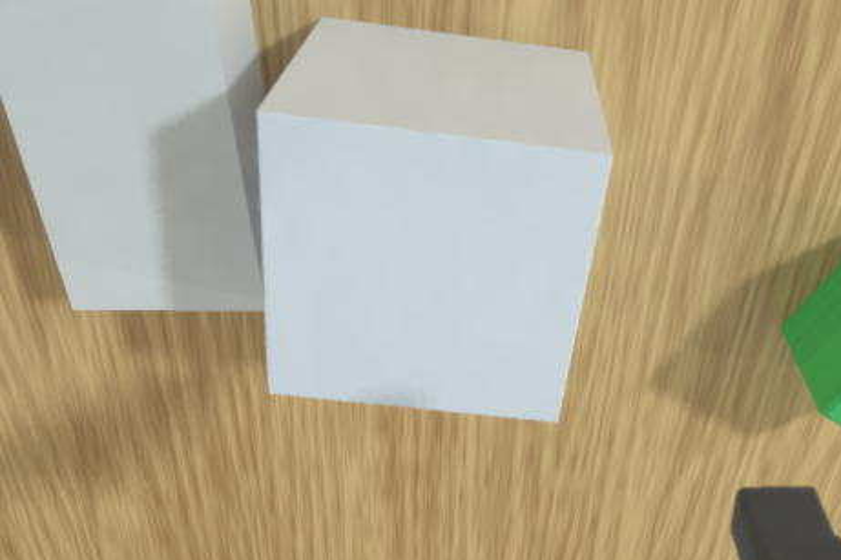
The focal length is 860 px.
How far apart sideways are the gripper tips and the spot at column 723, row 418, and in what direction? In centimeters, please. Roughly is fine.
9 cm right.
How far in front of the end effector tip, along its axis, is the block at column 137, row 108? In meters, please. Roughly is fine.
0.09 m.
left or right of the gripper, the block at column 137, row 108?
Left.
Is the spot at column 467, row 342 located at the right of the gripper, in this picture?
Yep.
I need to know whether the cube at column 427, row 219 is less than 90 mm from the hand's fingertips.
Yep.
